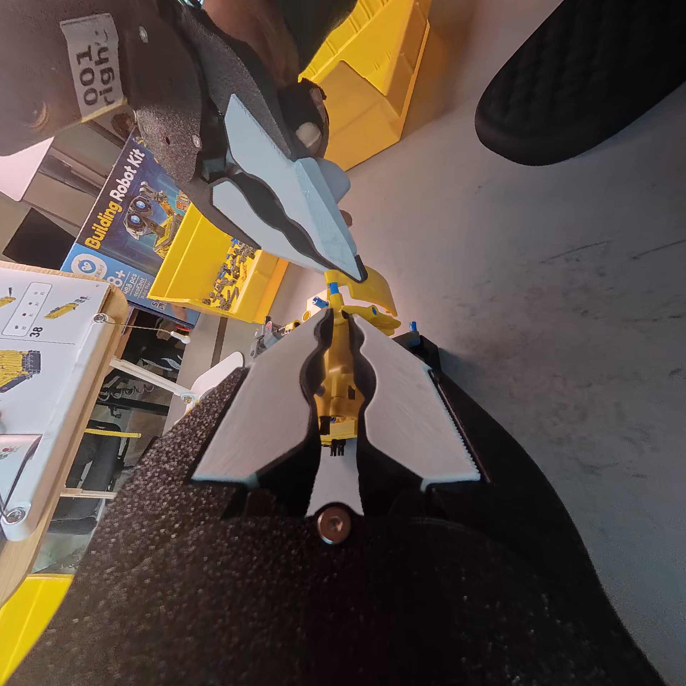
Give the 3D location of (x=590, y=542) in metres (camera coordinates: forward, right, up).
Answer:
(0.129, 0.111, -0.089)

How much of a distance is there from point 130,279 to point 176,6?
20.23 inches

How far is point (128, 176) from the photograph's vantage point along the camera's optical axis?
0.514m

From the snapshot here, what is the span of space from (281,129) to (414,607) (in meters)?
0.164

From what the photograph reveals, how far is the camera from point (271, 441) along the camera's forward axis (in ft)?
0.235

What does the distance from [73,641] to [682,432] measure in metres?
0.200

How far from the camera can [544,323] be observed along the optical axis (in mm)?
171

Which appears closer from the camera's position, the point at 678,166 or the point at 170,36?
the point at 170,36

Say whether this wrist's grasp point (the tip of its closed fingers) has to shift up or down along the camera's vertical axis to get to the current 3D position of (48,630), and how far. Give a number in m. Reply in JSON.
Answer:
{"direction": "down", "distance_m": 0.058}

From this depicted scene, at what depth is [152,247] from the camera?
1.799 ft

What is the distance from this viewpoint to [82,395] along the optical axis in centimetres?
28.6

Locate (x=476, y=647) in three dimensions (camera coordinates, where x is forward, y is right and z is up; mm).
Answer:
(39, 18, -42)

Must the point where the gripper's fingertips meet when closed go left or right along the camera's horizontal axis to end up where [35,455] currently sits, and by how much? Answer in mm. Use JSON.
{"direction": "left", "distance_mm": 257}

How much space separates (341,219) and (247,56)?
7.5 cm

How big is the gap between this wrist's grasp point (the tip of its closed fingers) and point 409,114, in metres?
0.329

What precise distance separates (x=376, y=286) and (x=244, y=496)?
13.5 centimetres

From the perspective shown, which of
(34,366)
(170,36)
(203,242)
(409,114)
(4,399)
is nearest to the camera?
(170,36)

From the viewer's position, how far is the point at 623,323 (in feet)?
0.482

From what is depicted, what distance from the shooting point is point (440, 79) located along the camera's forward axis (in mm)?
324

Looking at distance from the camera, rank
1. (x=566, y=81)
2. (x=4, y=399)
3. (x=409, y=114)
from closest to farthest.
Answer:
(x=566, y=81) → (x=4, y=399) → (x=409, y=114)

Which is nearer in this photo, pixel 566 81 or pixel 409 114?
pixel 566 81

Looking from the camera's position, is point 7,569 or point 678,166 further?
point 7,569

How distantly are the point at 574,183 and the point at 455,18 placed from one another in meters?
0.326

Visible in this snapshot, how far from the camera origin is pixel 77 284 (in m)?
0.339

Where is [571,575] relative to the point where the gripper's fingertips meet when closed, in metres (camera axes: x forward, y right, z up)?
(-0.103, 0.039, -0.054)

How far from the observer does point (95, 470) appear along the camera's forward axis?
174.4 centimetres

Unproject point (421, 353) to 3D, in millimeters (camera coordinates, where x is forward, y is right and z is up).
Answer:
(200, 55, -7)
